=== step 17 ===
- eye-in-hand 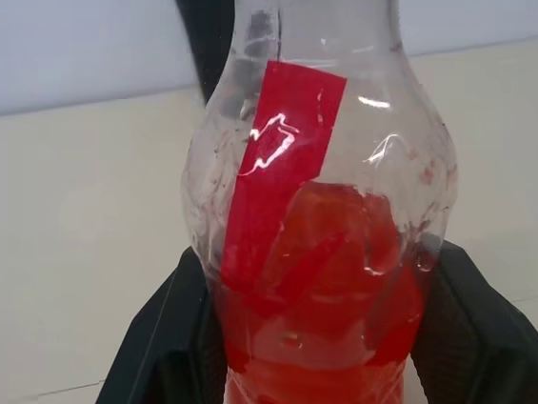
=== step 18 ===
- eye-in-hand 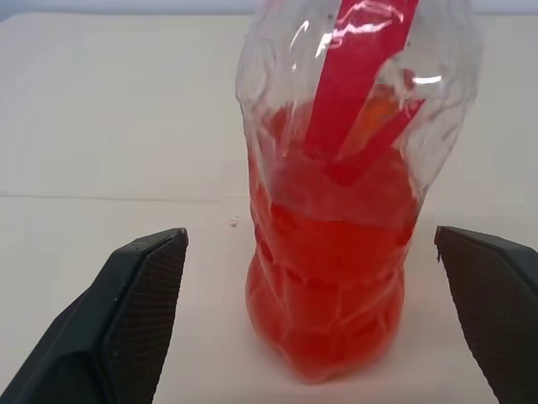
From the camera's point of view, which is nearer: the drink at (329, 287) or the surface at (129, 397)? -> It's the surface at (129, 397).
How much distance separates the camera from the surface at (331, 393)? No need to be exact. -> Roughly 136 millimetres from the viewpoint.
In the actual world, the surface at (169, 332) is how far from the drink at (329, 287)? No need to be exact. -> roughly 45 millimetres
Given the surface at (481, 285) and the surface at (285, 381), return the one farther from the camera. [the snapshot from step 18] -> Looks like the surface at (285, 381).
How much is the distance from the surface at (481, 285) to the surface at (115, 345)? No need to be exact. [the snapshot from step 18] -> Around 74 millimetres, point to point.
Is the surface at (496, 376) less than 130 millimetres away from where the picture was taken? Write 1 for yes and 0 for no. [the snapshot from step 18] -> 1
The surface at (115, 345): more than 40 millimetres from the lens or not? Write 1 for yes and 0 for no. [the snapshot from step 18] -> 1
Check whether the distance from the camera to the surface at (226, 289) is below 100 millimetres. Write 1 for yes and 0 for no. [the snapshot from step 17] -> 1
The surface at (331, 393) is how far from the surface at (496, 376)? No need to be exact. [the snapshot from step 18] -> Best guess: 74 millimetres.
